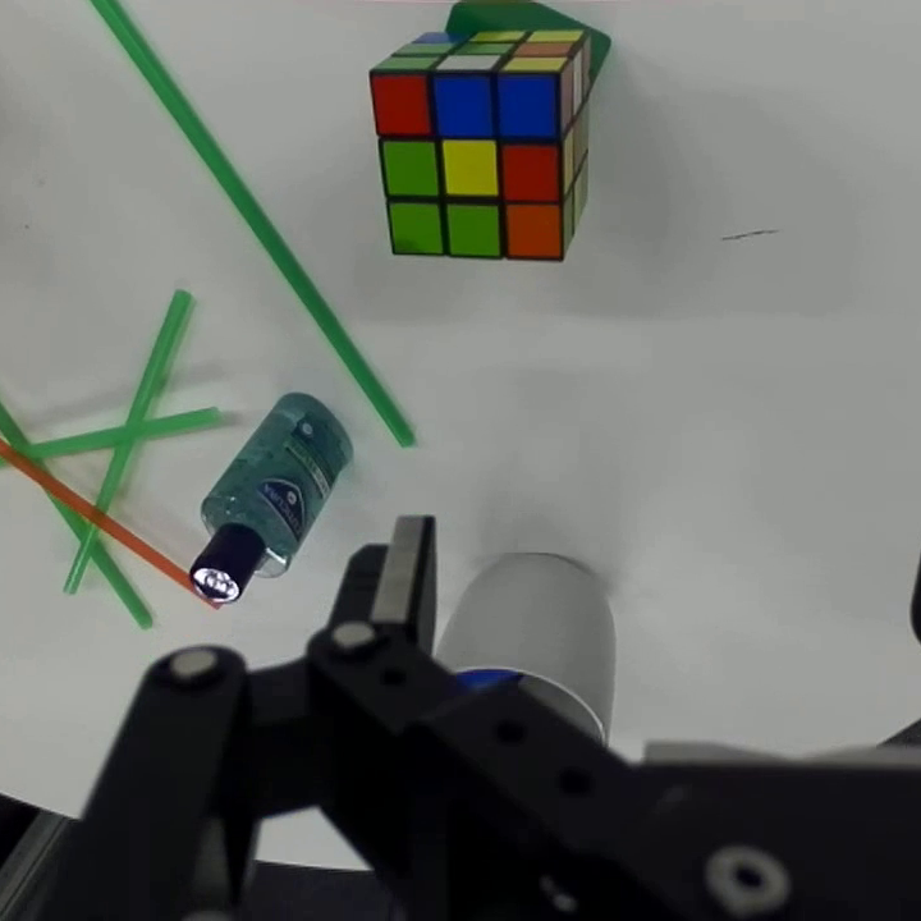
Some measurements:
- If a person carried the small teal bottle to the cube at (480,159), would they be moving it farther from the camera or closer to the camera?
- Closer
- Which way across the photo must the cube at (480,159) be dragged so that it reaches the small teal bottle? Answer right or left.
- Left
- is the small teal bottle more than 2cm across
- Yes
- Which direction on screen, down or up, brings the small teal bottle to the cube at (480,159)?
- Up
